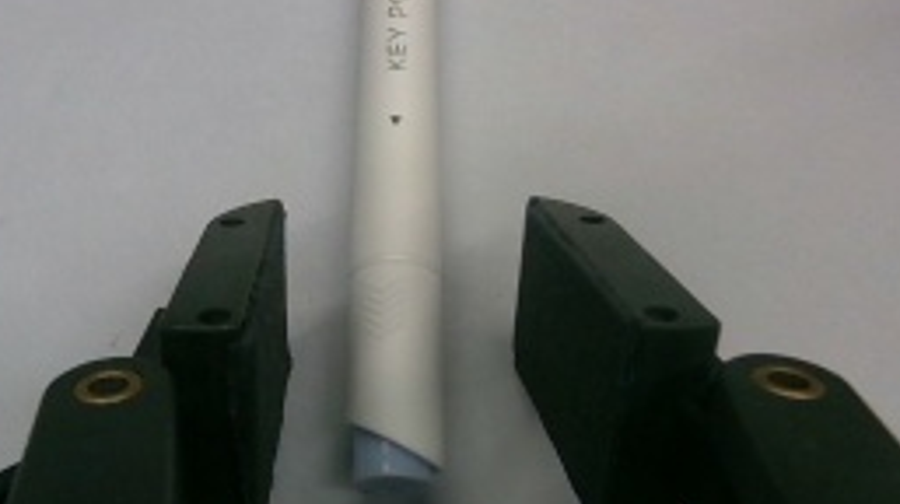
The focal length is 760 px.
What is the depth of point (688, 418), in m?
0.072
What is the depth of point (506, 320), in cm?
11.0
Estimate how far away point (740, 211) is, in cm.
11.8
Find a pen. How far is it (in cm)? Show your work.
Location: (393, 229)
Opposite edges: (355, 204), (439, 204)
Size in pixels = 439 - 355 = 84 px
Actual size ≈ 1.2 cm
Depth = focal length × actual size / size in pixels = 760 × 1.2 / 84 = 10.9 cm
